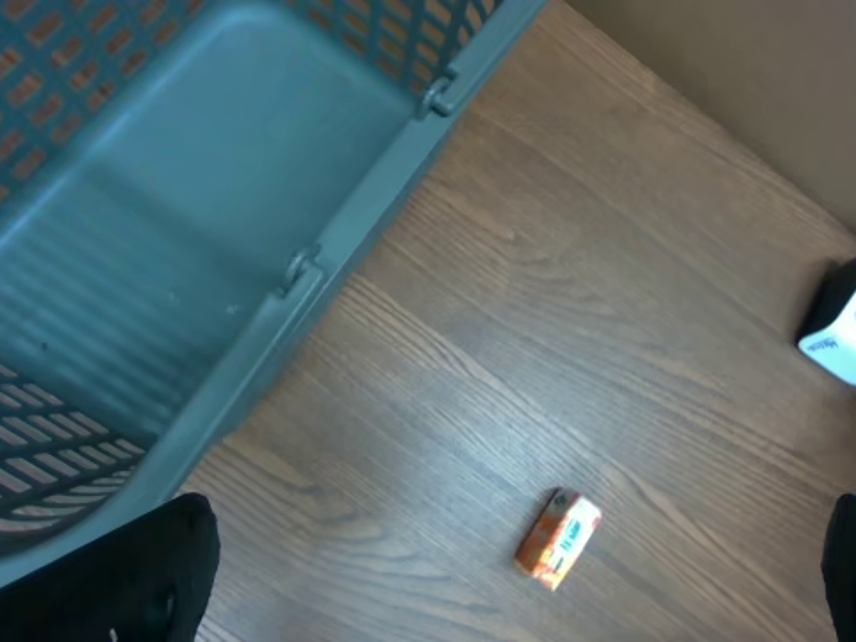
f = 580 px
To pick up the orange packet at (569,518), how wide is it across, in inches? approximately 1.8 inches
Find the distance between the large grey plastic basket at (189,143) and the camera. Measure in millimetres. approximately 489 millimetres
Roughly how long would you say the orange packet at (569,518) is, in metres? approximately 0.074 metres
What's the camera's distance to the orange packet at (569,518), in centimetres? approximately 47.1 centimetres
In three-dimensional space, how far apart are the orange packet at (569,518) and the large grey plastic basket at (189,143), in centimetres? approximately 44.7 centimetres
